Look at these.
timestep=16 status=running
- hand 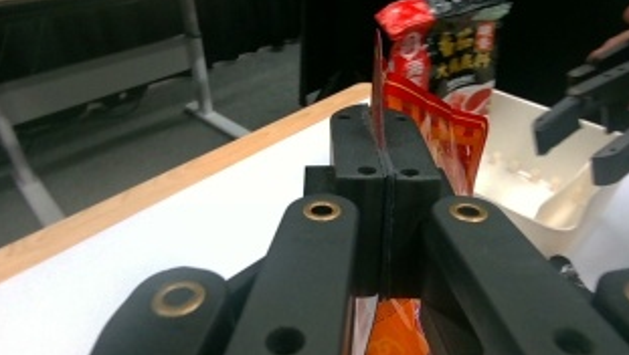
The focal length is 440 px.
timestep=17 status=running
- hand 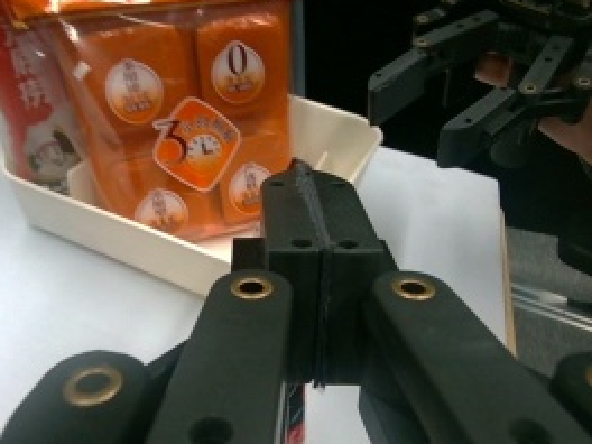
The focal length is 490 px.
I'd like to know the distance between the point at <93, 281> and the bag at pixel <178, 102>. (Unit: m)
about 0.13 m
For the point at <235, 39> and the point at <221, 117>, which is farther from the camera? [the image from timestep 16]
the point at <235, 39>
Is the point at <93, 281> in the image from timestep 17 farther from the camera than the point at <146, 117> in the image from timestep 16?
no
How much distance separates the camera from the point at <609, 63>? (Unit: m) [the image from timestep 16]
about 0.29 m
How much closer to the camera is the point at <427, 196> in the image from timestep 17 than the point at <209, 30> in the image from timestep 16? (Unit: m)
1.99 m
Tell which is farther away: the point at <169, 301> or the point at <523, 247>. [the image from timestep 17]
the point at <523, 247>
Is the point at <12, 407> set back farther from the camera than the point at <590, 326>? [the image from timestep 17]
no
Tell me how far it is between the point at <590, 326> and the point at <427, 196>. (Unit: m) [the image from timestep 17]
about 1.14 m
